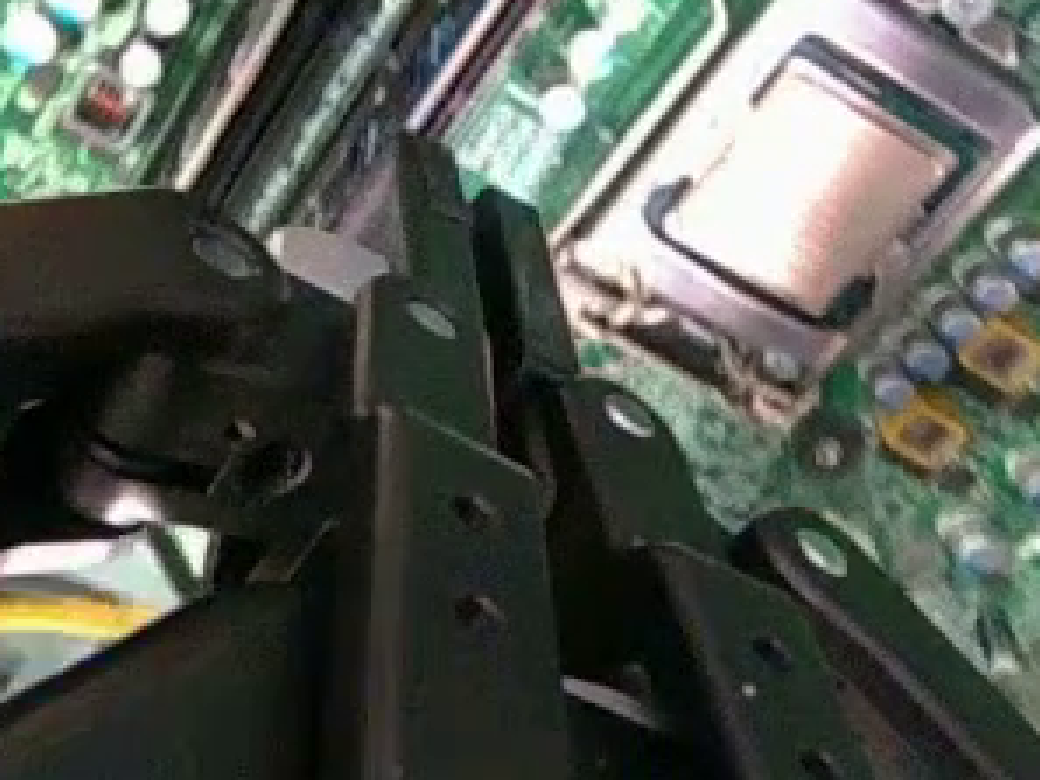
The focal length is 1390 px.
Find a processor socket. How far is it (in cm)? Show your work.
Pixel: (814, 162)
Endpoints: (649, 349), (933, 25)
Apparent span = √((933 − 649)² + (349 − 25)²) = 431 px
Real span ≈ 6.5 cm
Depth = focal length × real span / apparent span = 1390 × 6.5 / 431 = 21.0 cm
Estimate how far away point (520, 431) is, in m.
0.129
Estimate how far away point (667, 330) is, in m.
0.224
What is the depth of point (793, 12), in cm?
19.2
